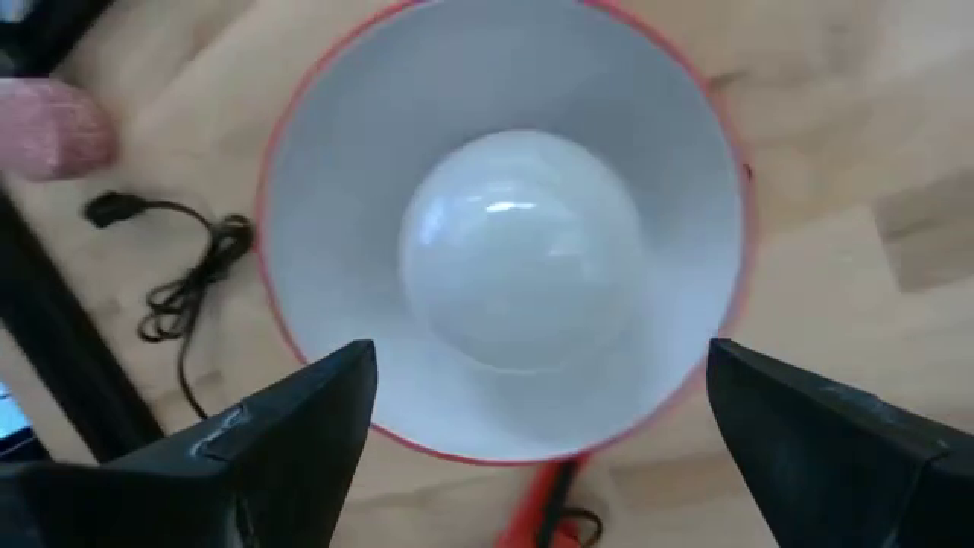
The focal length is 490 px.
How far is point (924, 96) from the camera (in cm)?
18.5
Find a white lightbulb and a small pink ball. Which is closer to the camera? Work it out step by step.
White lightbulb: at (518, 250), depth ≈ 11.0 cm
Small pink ball: at (55, 125), depth ≈ 30.7 cm
Depths: 11.0 < 30.7
Answer: white lightbulb
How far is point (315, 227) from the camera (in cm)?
12.3
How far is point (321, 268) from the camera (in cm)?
12.6
